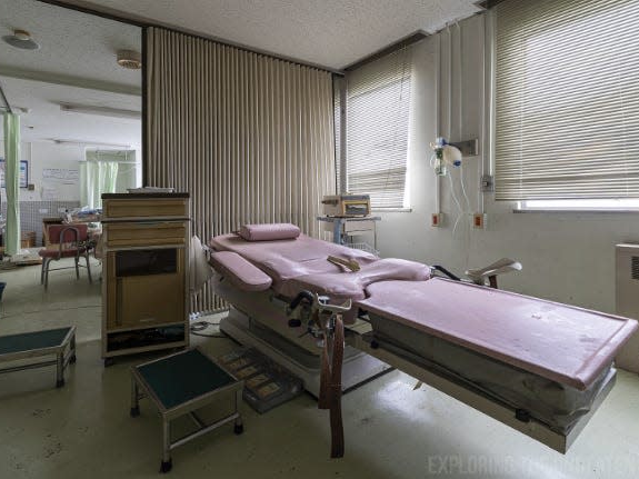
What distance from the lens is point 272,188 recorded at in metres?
3.49

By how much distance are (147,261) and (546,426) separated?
2232mm

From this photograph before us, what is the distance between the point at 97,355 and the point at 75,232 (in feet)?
8.73

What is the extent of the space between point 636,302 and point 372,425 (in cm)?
175

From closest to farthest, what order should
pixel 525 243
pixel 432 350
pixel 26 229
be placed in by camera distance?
1. pixel 432 350
2. pixel 525 243
3. pixel 26 229

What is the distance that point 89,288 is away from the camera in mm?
4085

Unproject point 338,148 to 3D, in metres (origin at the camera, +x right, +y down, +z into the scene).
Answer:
(0.20, -1.04, 4.07)

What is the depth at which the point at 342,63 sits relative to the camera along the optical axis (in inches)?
147

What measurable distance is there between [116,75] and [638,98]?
15.5 ft

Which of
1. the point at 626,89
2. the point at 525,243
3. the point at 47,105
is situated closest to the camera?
the point at 626,89

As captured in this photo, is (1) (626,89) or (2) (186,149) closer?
(1) (626,89)

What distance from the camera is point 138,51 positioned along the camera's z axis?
341 centimetres

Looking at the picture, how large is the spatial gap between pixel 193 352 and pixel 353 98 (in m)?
3.20

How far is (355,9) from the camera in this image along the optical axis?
2716mm

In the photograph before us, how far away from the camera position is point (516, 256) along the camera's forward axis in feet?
9.07

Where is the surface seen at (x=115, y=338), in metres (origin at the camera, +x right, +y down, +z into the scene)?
(-1.33, 0.64, 2.20)

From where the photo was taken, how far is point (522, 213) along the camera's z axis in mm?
2710

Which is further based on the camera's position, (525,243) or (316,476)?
(525,243)

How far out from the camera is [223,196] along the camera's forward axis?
126 inches

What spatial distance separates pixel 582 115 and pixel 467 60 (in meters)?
0.97

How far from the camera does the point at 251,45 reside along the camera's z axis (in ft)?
10.6

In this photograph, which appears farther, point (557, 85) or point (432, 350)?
point (557, 85)

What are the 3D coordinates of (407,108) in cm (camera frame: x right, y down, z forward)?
(81, -123, 340)
